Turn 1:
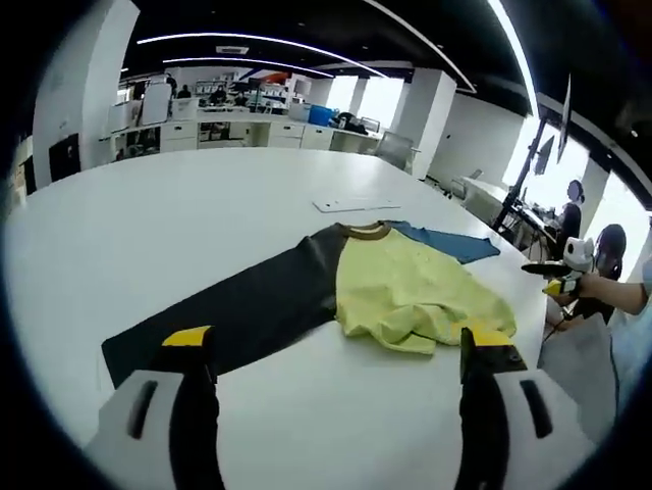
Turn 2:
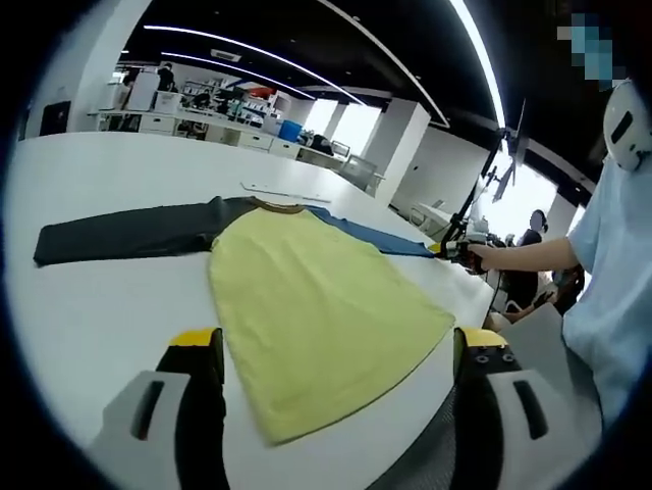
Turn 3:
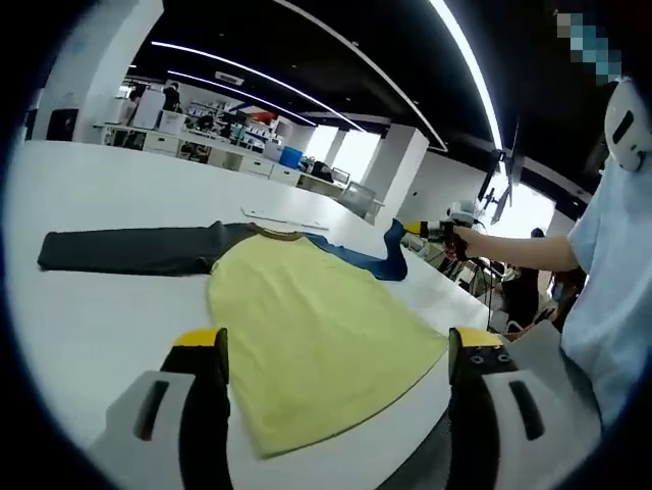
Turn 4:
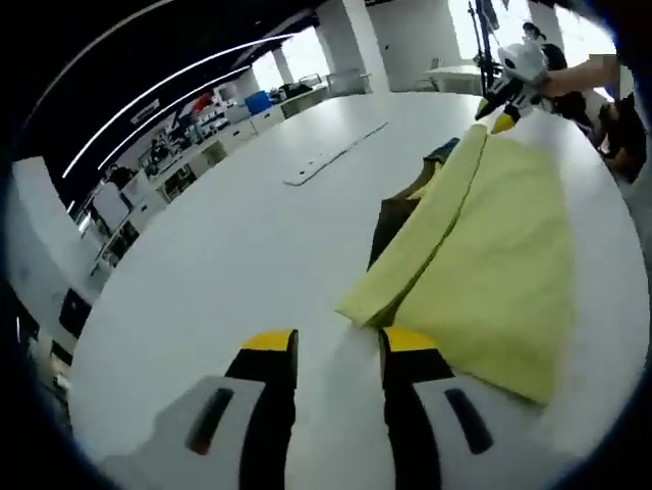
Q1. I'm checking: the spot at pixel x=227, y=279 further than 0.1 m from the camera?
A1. Yes.

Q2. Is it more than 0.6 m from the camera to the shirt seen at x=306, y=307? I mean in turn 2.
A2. No.

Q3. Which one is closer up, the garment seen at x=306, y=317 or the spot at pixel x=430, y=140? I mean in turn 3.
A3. garment seen at x=306, y=317

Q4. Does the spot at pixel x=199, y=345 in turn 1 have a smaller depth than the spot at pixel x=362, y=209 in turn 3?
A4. Yes.

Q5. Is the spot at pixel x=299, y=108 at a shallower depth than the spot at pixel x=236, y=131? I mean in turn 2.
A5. No.

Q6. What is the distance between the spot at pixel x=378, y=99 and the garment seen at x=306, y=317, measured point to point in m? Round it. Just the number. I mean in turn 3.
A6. 4.54

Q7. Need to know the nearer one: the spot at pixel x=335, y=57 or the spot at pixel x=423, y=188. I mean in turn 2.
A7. spot at pixel x=335, y=57

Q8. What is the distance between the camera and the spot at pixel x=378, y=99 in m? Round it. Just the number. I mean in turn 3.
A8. 3.62

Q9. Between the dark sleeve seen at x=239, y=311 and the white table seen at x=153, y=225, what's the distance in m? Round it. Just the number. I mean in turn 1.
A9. 0.30

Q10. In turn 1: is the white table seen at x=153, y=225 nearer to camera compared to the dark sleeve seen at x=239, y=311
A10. No.

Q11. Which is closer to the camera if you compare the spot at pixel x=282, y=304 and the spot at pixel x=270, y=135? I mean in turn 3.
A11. spot at pixel x=282, y=304

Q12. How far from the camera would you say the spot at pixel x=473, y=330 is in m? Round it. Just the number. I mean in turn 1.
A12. 0.08

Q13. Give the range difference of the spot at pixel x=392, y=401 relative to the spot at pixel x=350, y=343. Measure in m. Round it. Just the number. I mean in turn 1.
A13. -0.06

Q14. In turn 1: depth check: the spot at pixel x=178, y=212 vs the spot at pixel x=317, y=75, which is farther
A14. spot at pixel x=317, y=75

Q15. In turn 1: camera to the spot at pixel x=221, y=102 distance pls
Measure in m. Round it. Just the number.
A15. 4.09

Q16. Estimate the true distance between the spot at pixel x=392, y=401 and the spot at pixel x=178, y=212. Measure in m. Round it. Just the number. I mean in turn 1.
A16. 0.52

